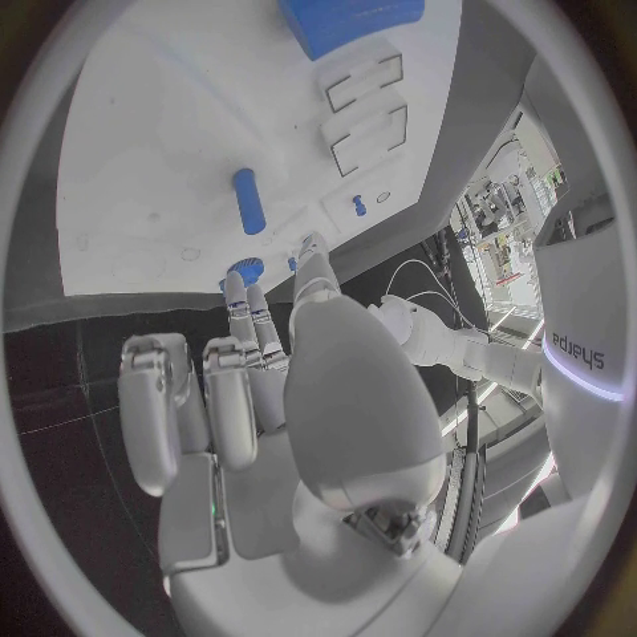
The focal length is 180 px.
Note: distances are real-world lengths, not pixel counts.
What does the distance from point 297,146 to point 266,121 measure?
1.39 inches

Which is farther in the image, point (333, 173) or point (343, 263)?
point (343, 263)

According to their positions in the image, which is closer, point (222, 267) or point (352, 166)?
point (352, 166)

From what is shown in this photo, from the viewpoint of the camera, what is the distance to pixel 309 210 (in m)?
0.205

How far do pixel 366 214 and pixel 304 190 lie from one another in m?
0.140

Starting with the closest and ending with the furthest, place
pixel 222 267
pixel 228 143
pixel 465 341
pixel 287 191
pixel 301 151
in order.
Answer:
pixel 228 143, pixel 301 151, pixel 287 191, pixel 222 267, pixel 465 341

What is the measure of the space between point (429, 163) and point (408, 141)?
8.3 cm

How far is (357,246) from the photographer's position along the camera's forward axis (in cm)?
40.9

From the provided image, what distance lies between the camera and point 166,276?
18.4cm

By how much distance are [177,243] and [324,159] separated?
158 millimetres

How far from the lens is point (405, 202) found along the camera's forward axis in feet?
0.903

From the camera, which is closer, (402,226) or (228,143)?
(228,143)

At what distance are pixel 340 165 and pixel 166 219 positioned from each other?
0.494 feet

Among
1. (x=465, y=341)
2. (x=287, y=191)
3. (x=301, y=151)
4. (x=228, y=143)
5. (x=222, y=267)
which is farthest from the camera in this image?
(x=465, y=341)

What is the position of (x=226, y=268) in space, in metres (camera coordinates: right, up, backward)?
(-0.132, 0.060, -0.251)

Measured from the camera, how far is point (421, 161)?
0.177 meters

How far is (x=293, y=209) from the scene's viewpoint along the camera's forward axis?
192mm

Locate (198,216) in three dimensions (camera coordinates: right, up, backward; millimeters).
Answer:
(-101, 71, -129)

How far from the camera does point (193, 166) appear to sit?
85 millimetres

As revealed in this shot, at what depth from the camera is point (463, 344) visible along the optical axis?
37.9 cm

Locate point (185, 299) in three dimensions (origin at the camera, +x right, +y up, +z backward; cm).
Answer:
(-22.5, 2.6, -26.8)

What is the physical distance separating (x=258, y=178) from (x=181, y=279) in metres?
0.169

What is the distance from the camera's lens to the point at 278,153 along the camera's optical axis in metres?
0.117
